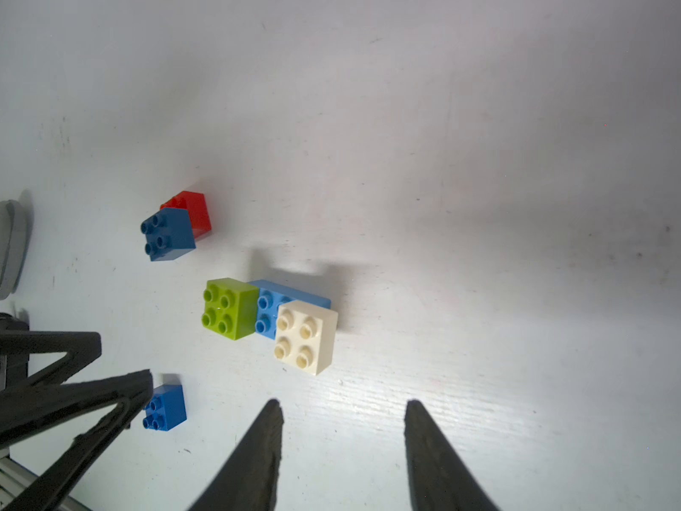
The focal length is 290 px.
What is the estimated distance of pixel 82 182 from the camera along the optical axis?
1.085 feet

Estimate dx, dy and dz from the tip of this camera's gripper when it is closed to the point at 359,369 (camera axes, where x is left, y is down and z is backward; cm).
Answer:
(-1.3, 2.0, -9.6)

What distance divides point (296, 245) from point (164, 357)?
0.187 meters

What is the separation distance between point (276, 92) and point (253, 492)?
0.713ft

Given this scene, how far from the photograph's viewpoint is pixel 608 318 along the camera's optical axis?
137 millimetres

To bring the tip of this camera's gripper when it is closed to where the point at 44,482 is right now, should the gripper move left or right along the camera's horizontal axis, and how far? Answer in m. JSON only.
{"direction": "left", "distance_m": 0.120}

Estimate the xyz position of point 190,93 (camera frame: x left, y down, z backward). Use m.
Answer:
(0.131, -0.132, -0.247)

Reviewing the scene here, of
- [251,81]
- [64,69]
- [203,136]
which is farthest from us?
[64,69]

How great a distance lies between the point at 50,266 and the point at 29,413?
0.378 meters

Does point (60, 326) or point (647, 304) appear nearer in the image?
point (647, 304)

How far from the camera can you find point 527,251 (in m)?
0.149

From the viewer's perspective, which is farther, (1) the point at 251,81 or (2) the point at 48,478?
(1) the point at 251,81

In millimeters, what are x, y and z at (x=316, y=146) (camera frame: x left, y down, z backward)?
(16, -69, -196)

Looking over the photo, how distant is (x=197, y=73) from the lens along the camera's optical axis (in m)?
0.243

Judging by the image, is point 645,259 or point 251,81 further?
point 251,81

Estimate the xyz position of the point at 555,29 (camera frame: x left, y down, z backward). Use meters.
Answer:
(-0.104, -0.102, -0.139)

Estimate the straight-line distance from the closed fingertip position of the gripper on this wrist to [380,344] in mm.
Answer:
93

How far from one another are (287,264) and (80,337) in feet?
0.440

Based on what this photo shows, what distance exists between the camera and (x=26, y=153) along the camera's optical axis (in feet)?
1.305

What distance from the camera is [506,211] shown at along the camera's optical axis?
15.2cm

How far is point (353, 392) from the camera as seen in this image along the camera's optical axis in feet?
0.636

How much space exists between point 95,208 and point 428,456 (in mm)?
401

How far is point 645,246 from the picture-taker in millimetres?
130

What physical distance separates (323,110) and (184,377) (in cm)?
25.1

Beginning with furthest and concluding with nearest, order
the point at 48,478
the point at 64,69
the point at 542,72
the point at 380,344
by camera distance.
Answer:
the point at 64,69
the point at 380,344
the point at 542,72
the point at 48,478

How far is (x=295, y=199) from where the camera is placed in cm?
20.5

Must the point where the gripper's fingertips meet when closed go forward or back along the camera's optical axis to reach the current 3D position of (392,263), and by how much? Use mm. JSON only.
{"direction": "forward", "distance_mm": 82}
